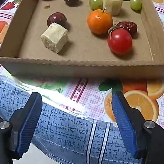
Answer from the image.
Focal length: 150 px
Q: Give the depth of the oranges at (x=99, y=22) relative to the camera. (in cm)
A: 19.0 centimeters
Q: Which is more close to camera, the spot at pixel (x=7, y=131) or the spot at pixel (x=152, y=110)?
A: the spot at pixel (x=7, y=131)
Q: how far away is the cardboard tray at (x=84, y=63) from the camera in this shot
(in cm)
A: 15.3 centimeters
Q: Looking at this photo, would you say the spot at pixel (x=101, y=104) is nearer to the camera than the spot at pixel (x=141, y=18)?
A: yes
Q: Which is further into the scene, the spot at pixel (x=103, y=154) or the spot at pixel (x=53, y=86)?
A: the spot at pixel (x=53, y=86)
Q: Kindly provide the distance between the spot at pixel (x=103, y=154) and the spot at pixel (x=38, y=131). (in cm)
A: 8.1 centimeters
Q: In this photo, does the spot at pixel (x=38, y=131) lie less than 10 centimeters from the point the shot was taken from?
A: no
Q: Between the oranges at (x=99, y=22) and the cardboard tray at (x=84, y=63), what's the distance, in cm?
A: 7.4 centimeters
